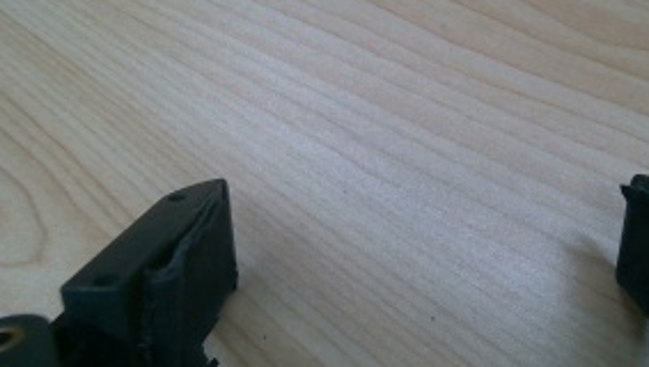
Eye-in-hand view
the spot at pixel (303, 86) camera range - 16.3 centimetres
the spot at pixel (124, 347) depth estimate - 6.8 centimetres
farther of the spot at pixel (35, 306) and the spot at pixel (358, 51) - the spot at pixel (358, 51)
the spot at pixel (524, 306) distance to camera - 12.6 centimetres
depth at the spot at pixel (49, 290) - 14.2 centimetres
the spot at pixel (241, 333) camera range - 13.2 centimetres
